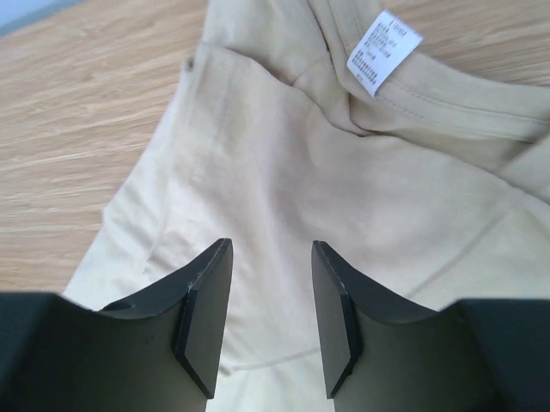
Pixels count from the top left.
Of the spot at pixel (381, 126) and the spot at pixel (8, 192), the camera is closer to the spot at pixel (381, 126).
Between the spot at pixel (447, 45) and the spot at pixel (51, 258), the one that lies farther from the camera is the spot at pixel (51, 258).
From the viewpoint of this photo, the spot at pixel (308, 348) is 0.23 metres away.
